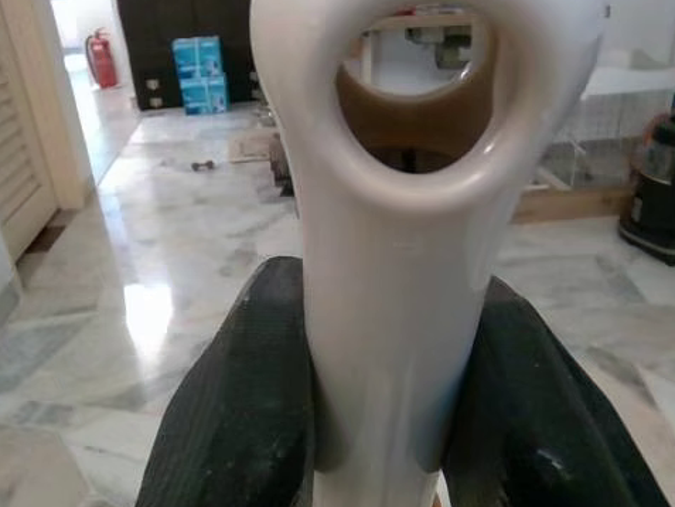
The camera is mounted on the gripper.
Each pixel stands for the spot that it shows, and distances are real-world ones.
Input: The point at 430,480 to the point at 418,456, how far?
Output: Roughly 1.1 centimeters
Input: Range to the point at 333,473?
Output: Roughly 8.1 centimeters
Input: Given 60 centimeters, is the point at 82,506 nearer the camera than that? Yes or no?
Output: No
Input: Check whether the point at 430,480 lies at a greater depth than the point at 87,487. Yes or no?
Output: No
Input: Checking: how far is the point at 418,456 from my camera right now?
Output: Roughly 7.8 centimeters
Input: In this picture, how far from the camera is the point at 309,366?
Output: Roughly 6.9 centimeters
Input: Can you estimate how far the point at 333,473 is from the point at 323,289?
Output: Roughly 3.2 centimeters
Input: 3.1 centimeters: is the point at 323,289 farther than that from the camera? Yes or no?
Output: Yes
